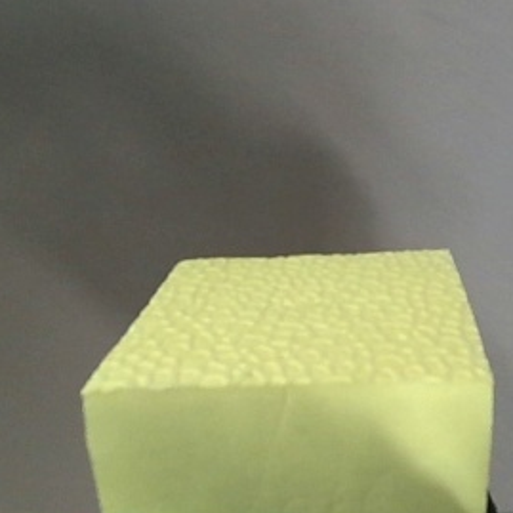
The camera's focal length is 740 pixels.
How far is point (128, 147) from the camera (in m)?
0.233
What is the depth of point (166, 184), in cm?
23.4
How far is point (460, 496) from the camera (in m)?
0.107
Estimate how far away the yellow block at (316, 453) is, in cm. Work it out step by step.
Actual span ~ 5.7 cm
Endpoints: (90, 453), (489, 453)
Apparent span = 489 - 90 = 399 px
Depth = focal length * actual span / apparent span = 740 * 5.7 / 399 = 10.6 cm
